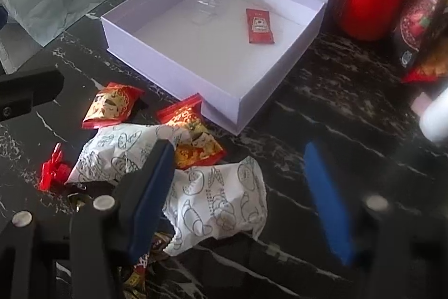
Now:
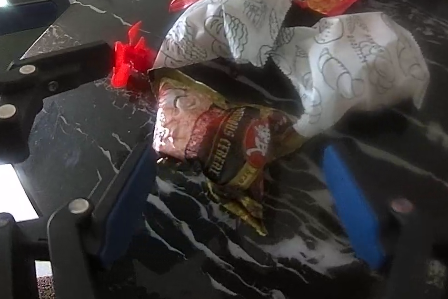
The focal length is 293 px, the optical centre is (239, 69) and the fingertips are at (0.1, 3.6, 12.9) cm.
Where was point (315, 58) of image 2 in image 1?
[181, 204]
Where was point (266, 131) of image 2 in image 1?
[146, 251]
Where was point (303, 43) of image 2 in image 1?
[177, 186]
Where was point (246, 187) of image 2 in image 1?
[134, 285]
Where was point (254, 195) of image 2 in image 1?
[140, 289]
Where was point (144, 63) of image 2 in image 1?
[63, 176]
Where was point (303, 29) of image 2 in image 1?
[180, 172]
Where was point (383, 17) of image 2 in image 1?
[239, 170]
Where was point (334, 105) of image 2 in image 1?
[190, 239]
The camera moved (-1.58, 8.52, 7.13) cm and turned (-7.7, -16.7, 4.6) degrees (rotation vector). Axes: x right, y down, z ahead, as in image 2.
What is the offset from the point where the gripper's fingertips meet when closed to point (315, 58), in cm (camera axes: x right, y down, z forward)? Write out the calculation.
Same point in image 1: (181, 204)
Lens distortion: too large to triangulate
Estimated depth ≈ 15.6 cm
Right of the camera = (x - centre x) × depth / focal length = (315 - 239) × 15.6 / 293 = 4.0 cm
Down from the camera = (y - centre y) × depth / focal length = (58 - 69) × 15.6 / 293 = -0.6 cm
Offset = (right, down, depth) - fingertips = (4.0, -0.6, 15.6) - (0.1, 3.6, 12.9) = (3.9, -4.2, 2.7) cm
Between the fingers? no
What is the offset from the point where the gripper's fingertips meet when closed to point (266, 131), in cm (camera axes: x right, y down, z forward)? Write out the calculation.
Same point in image 1: (146, 251)
Lens distortion: too large to triangulate
Estimated depth ≈ 14.3 cm
Right of the camera = (x - centre x) × depth / focal length = (266 - 239) × 14.3 / 293 = 1.3 cm
Down from the camera = (y - centre y) × depth / focal length = (131 - 69) × 14.3 / 293 = 3.0 cm
Offset = (right, down, depth) - fingertips = (1.3, 3.0, 14.3) - (0.1, 3.6, 12.9) = (1.2, -0.6, 1.4) cm
Between the fingers? maybe
